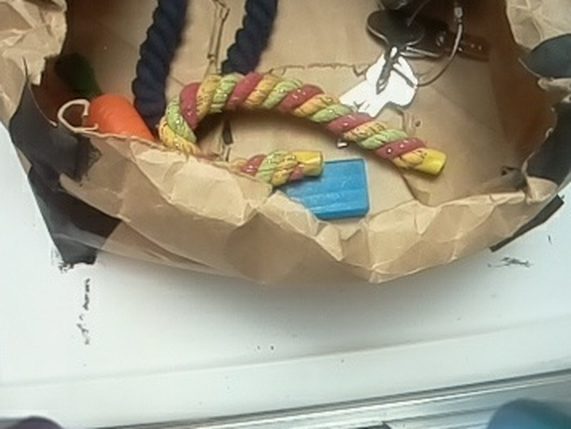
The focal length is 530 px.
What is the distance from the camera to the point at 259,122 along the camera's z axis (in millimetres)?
306

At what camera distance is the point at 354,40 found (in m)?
0.32

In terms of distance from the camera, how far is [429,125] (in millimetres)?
308

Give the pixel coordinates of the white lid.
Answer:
(307, 330)

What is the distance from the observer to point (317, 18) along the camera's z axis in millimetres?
320

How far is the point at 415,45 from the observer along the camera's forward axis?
315mm

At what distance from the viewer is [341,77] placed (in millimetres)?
315
